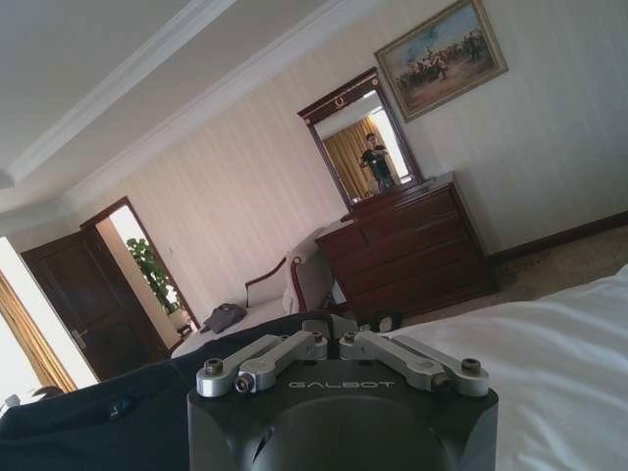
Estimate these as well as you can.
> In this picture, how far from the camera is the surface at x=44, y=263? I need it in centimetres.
419
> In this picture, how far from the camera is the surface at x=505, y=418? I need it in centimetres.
89
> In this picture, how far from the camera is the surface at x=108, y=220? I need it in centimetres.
469
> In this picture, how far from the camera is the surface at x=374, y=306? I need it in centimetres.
315
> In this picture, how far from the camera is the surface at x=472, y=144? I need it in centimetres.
296
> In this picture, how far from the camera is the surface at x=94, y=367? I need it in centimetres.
426
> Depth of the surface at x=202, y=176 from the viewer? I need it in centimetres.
386
